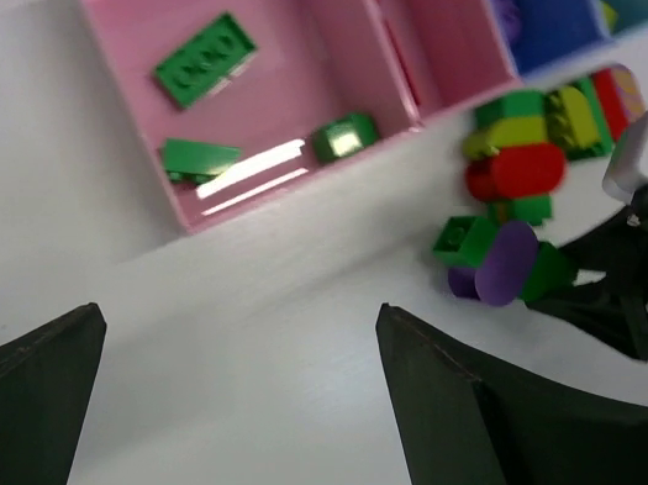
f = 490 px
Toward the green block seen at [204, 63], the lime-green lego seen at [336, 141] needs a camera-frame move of 8.5 centimetres to the left, 5.1 centimetres up and 0.2 centimetres forward.
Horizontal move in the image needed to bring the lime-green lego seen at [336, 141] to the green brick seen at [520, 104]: right.
